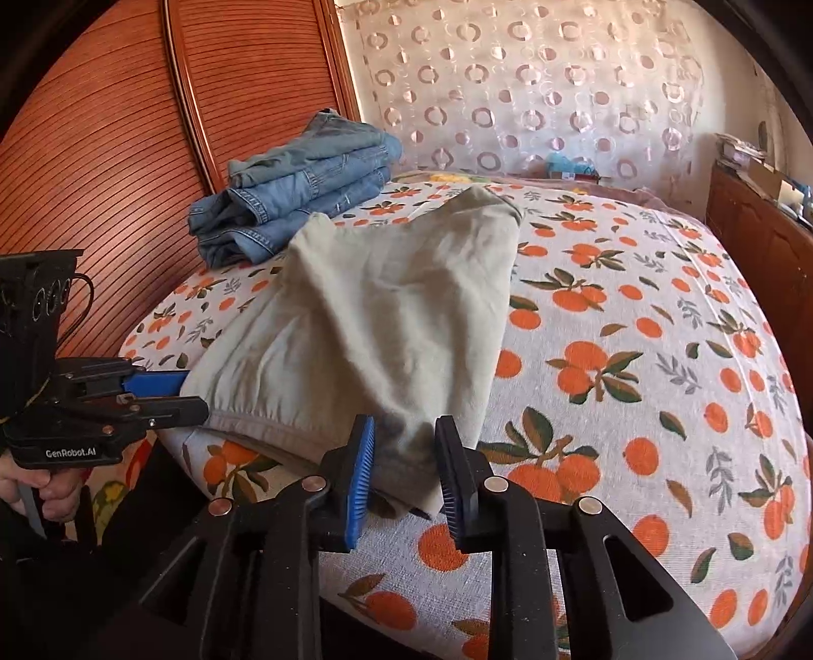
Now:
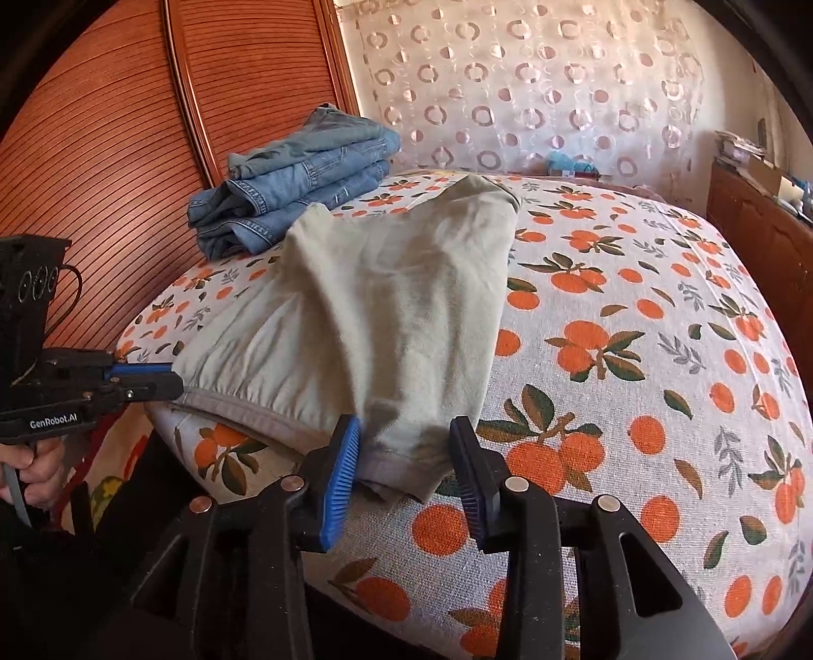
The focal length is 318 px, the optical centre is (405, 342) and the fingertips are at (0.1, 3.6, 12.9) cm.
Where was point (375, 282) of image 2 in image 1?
[380, 297]
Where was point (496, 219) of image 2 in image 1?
[499, 235]
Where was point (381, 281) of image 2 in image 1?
[386, 296]
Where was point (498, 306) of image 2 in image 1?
[500, 327]
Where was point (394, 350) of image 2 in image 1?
[401, 368]
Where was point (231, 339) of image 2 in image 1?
[241, 357]
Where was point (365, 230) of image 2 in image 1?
[368, 241]
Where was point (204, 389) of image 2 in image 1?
[221, 409]
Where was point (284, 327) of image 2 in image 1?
[294, 346]
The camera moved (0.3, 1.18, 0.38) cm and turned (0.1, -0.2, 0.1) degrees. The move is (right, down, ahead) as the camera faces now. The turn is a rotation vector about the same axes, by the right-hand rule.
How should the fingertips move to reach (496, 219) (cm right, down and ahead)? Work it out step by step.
Same point in image 1: (499, 235)
Lens distortion: too large to triangulate
Depth by eye ≈ 22.8 cm
Right of the camera ≈ 7.1 cm
Down from the camera ≈ -9.7 cm
From the fingertips = (right, down, depth) - fingertips = (7.1, -9.7, 22.8) - (0.1, 3.6, 12.9) = (7.0, -13.3, 9.9) cm
Between the fingers? no
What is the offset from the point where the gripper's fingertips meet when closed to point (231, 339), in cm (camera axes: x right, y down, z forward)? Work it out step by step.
Same point in image 1: (241, 357)
Lens distortion: too large to triangulate
Depth by eye ≈ 19.4 cm
Right of the camera ≈ -11.9 cm
Down from the camera ≈ -0.2 cm
From the fingertips = (right, down, depth) - fingertips = (-11.9, -0.2, 19.4) - (0.1, 3.6, 12.9) = (-12.0, -3.8, 6.5) cm
Between the fingers? no
